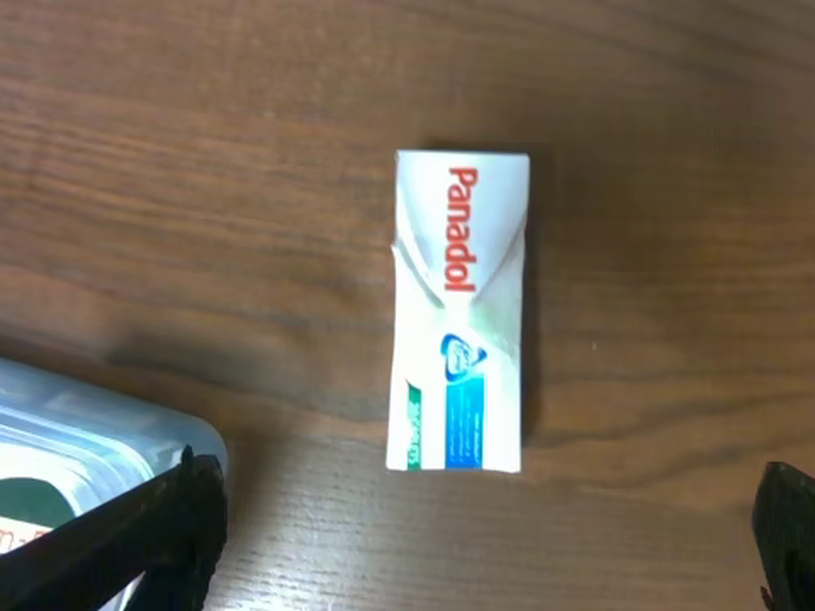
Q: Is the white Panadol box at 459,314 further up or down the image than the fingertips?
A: The white Panadol box at 459,314 is further up in the image.
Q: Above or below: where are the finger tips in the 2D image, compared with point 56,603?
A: The finger tips appear above point 56,603 in the 2D image.
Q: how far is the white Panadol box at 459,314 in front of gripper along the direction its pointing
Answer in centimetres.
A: 11.0 centimetres forward.
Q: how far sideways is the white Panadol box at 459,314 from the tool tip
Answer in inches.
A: It's 0.5 inches to the left.
